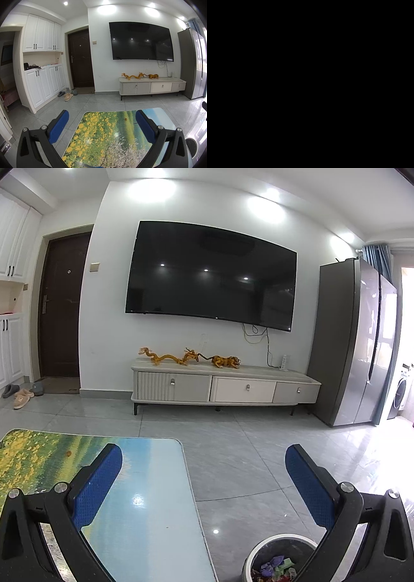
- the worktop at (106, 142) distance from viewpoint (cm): 31
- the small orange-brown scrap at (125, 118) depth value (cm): 44
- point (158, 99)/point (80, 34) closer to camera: point (158, 99)
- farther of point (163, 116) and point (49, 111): point (49, 111)
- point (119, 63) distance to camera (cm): 166
